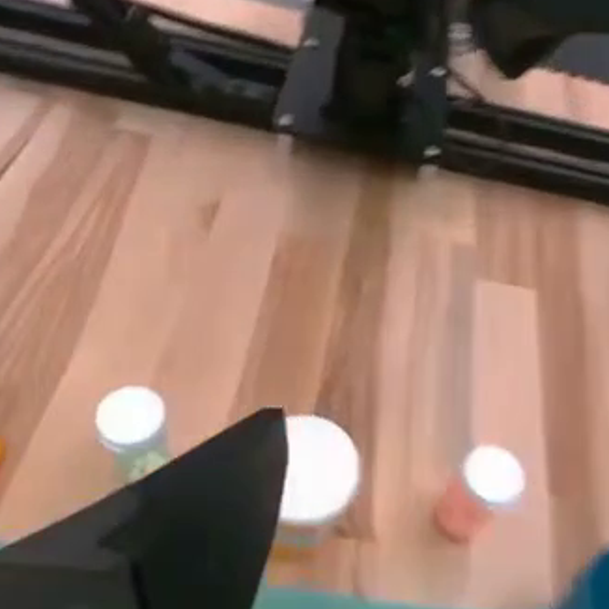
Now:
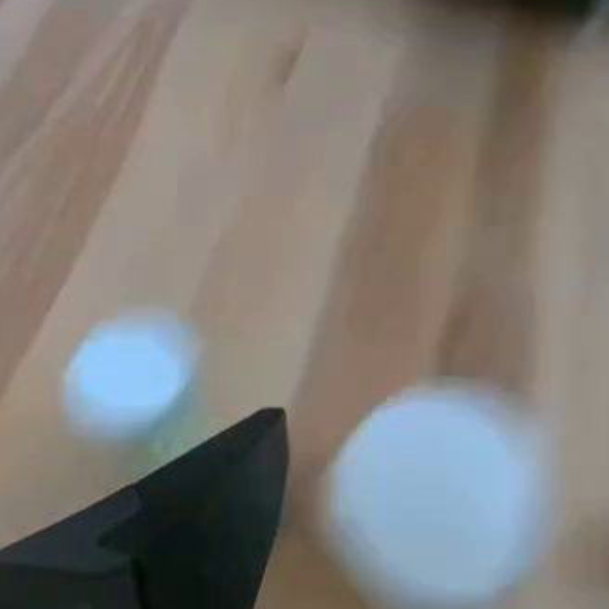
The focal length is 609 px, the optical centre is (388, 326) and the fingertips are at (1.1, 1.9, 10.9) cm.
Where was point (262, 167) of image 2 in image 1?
[197, 287]
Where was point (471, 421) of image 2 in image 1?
[337, 440]
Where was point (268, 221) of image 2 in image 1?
[203, 323]
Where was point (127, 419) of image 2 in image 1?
[123, 452]
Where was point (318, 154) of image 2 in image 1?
[235, 276]
